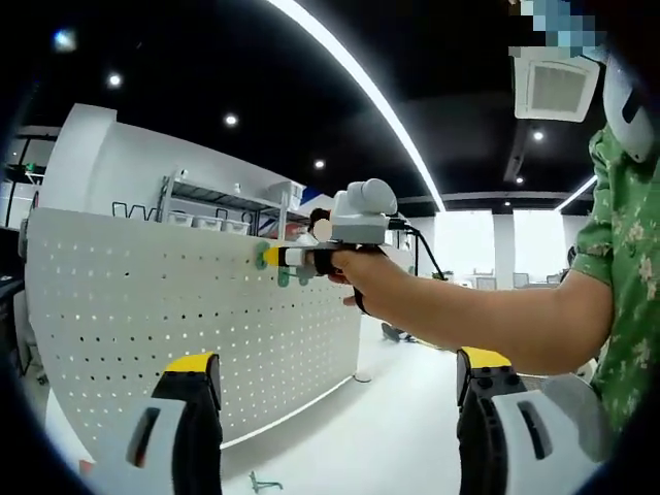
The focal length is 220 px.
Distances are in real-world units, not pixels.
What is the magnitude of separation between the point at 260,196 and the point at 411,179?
3.10 metres

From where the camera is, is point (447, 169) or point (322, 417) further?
point (447, 169)

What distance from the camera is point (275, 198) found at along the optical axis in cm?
303.9

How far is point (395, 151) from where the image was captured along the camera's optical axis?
321.9 centimetres

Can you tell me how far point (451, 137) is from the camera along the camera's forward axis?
2.59 meters

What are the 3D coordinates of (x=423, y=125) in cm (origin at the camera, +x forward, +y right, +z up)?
(245.8, 121.3, 175.7)

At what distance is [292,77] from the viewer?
5.621 feet

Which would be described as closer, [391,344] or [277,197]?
[391,344]

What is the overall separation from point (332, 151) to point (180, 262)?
3.48m

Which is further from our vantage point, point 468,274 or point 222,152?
point 468,274

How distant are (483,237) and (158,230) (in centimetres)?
632.9

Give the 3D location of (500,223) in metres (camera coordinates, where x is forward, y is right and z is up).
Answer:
(4.661, 4.508, 0.810)

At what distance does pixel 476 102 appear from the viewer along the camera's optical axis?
5.700ft

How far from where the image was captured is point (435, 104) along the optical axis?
1989 mm

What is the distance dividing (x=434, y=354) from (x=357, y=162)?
140.30 inches

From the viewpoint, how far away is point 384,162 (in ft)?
11.92

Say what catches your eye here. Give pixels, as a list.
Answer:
- outstretched forearm (485,320)

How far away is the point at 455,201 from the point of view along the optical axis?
5.05 m
